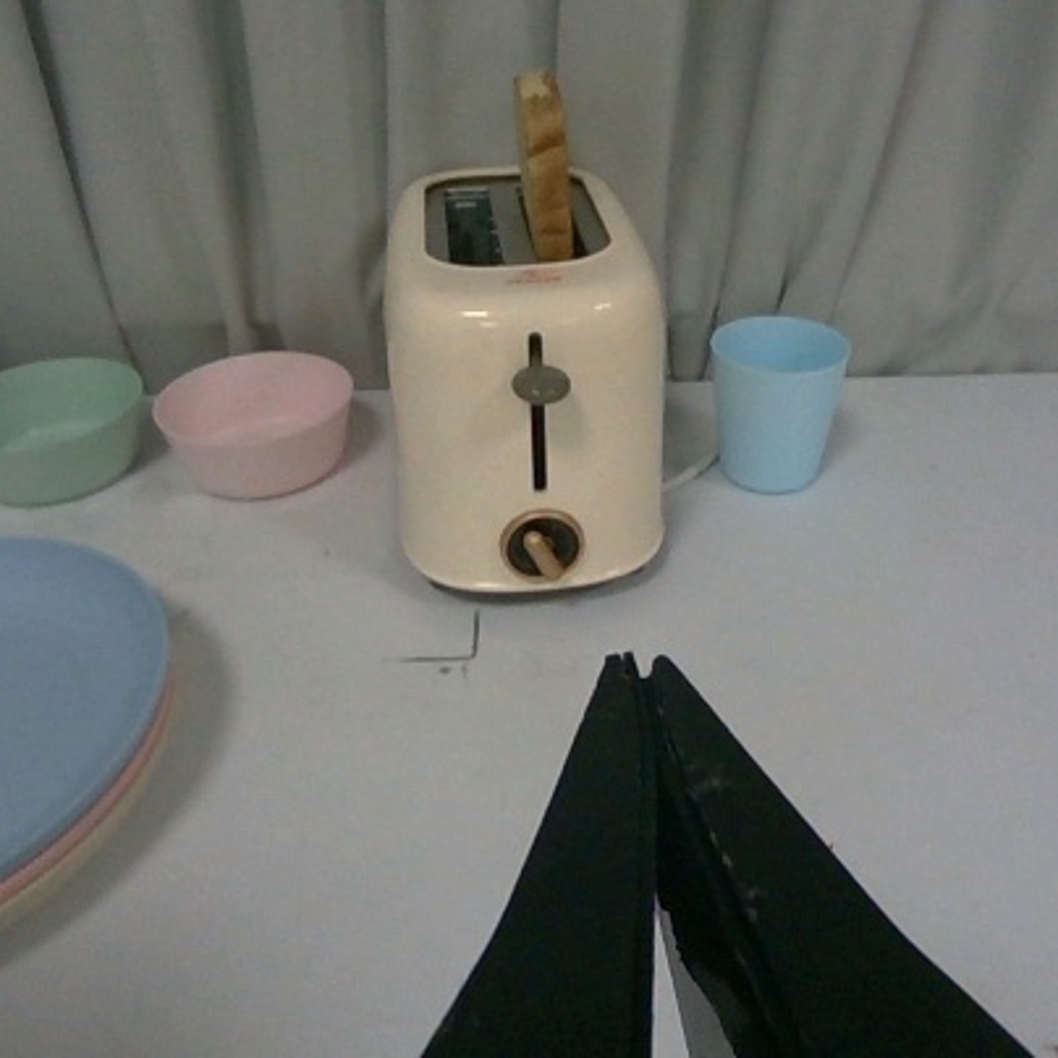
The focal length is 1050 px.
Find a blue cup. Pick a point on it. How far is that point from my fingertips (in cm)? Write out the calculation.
Where the fingertips would meet: pixel (593, 676), depth ~ 10.0 cm
Blue cup: pixel (768, 415), depth ~ 57.6 cm
Ahead = object depth - fingertip depth = 57.6 - 10.0 = 47.6 cm
Right of the fingertips ~ 13.4 cm
Down from the fingertips ~ -3.7 cm
Straight-line distance = sqrt(ahead**2 + right**2 + down**2) = sqrt(47.6**2 + 13.4**2 + (-3.7)**2) = 49.6 cm
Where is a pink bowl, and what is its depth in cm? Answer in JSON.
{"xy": [216, 409], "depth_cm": 66.7}
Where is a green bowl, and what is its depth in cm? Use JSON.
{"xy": [48, 415], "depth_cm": 67.5}
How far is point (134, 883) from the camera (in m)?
0.38
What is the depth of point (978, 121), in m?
0.62
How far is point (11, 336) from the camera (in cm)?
68.0
